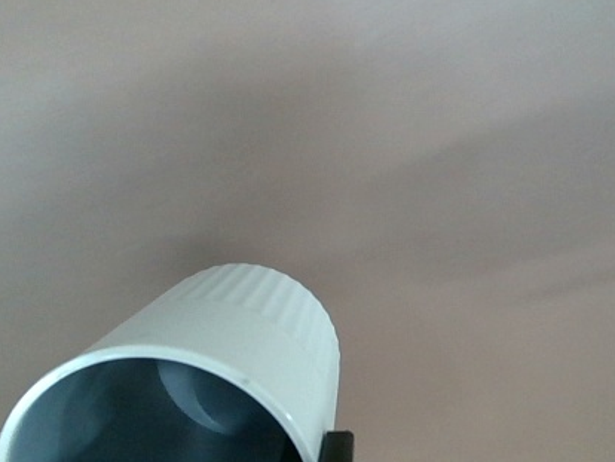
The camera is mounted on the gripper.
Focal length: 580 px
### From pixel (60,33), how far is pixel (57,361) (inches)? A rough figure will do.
8 in

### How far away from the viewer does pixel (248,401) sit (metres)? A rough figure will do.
0.23 m

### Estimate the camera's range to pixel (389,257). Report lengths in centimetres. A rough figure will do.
34 cm

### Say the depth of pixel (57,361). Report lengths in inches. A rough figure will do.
15 in

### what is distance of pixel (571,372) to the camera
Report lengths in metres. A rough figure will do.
0.35 m

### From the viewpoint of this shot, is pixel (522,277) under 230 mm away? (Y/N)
N

